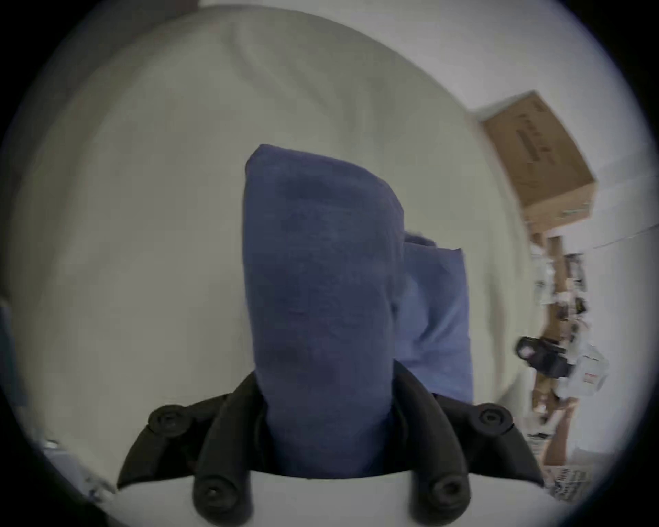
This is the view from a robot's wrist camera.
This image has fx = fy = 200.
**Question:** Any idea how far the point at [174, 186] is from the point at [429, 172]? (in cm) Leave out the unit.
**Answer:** 27.2

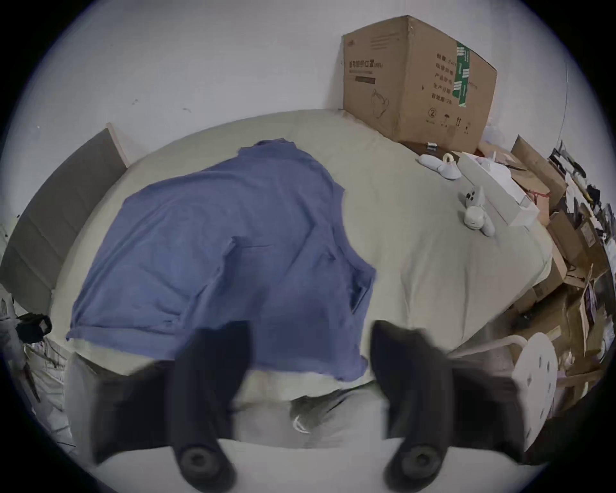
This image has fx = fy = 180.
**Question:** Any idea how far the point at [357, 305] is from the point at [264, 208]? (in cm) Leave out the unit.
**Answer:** 22.5

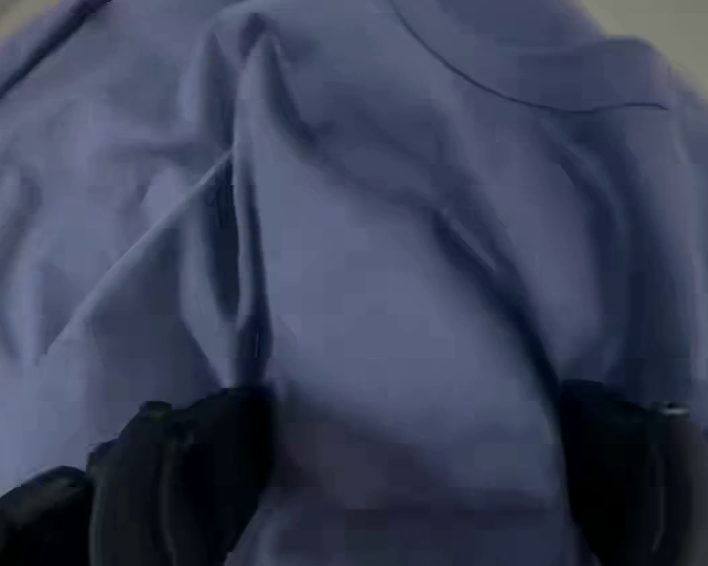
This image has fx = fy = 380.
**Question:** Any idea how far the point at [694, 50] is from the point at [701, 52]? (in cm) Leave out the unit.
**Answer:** 0.7

